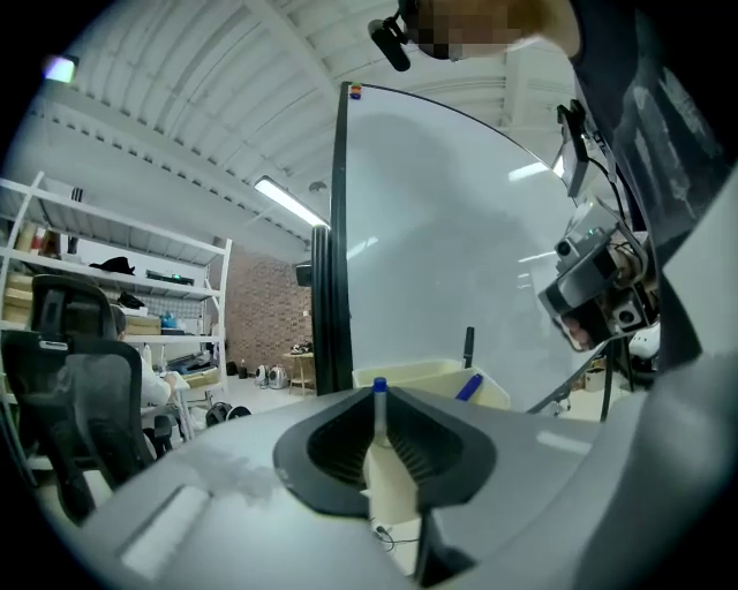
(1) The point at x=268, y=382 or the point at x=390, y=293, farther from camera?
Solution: The point at x=268, y=382.
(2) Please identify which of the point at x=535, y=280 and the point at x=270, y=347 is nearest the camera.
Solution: The point at x=535, y=280.
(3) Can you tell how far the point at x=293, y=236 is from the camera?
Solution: 2907 mm.
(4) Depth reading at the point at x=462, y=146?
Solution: 316 mm.
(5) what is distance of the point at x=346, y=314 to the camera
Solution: 199 mm.
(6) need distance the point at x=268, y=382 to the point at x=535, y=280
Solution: 3872 mm.
